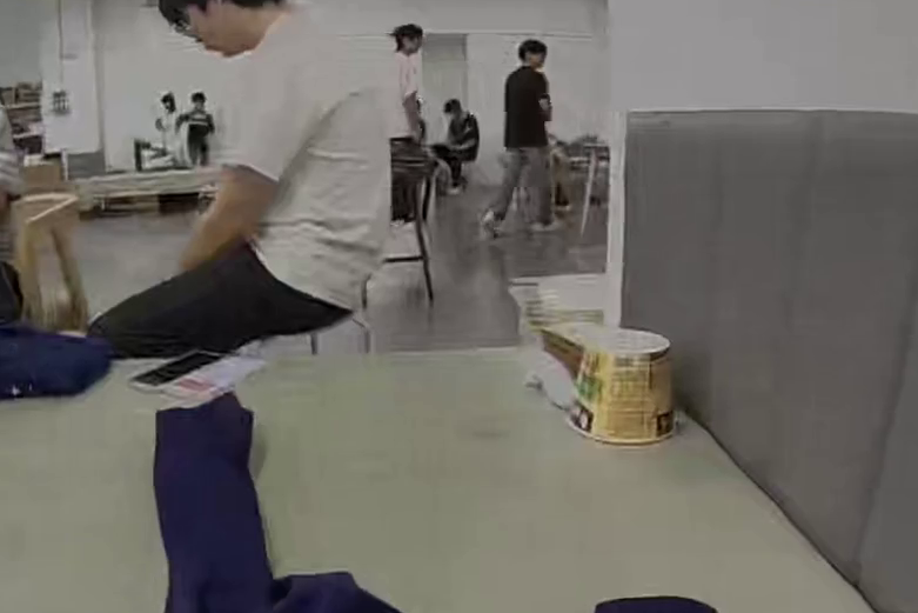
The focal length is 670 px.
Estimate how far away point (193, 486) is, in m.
0.620
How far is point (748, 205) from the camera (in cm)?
61.8
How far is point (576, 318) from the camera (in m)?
2.797
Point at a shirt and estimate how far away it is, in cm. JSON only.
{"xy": [314, 127], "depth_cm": 111.1}
